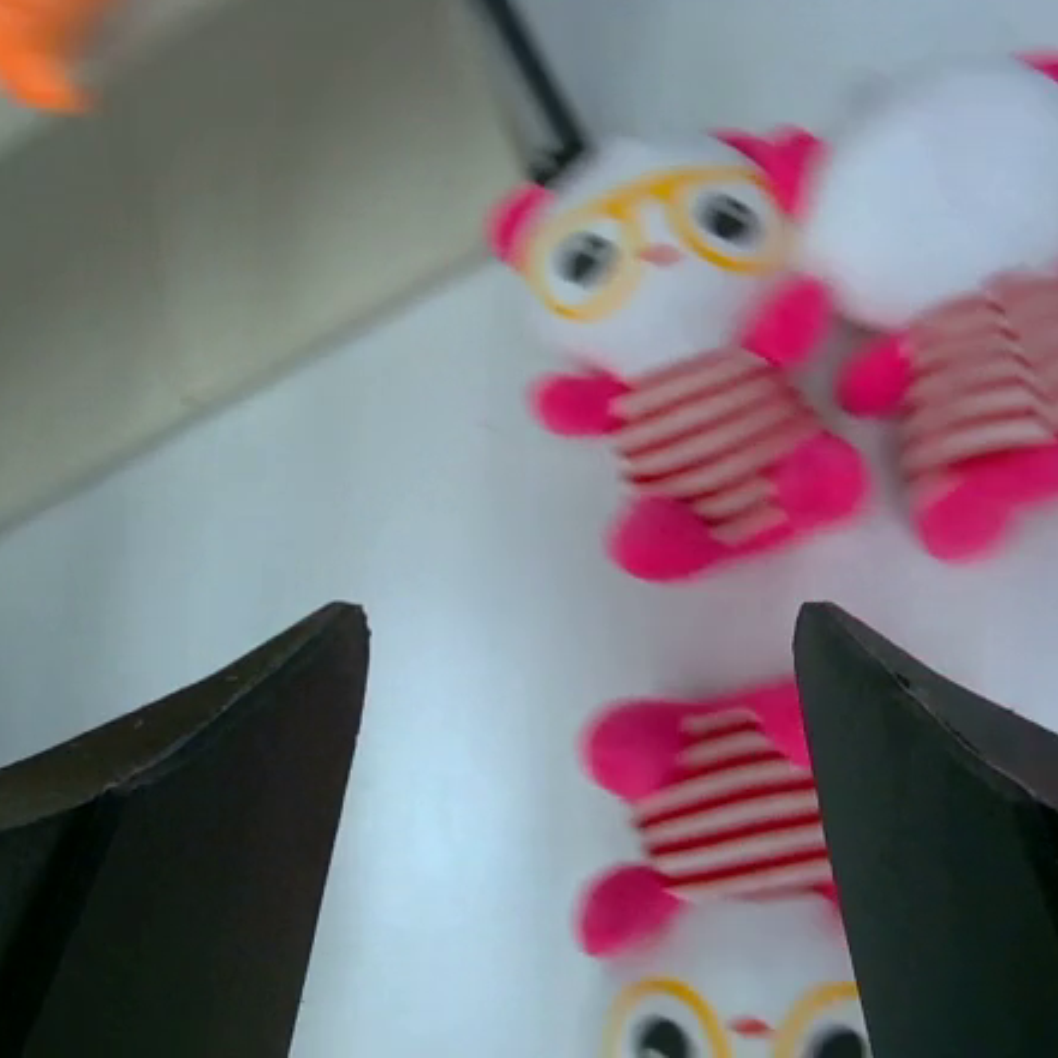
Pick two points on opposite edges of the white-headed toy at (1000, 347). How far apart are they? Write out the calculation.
Actual span ≈ 17.0 cm
Edges: (922, 77), (1045, 501)
Span in pixels = √((1045 - 922)² + (501 - 77)²) = 441 px
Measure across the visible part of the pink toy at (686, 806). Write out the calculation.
Actual span ≈ 7.3 cm
Edges: (667, 702), (704, 898)
Span in pixels = √((704 - 667)² + (898 - 702)²) = 199 px
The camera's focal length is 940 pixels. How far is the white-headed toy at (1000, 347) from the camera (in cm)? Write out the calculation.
Distance from the camera = focal length · actual span / span in pixels = 940 · 17.0 / 441 = 36.2 cm
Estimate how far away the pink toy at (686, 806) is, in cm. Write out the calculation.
Distance from the camera = focal length · actual span / span in pixels = 940 · 7.3 / 199 = 34.5 cm
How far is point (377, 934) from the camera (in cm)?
45.7
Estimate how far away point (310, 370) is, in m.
0.530
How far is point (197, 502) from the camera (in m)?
0.541
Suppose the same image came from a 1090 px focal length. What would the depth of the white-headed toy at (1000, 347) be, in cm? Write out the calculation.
Distance from the camera = focal length · actual span / span in pixels = 1090 · 17.0 / 441 = 42.0 cm
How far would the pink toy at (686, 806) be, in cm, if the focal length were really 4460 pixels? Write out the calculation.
Distance from the camera = focal length · actual span / span in pixels = 4460 · 7.3 / 199 = 163.6 cm
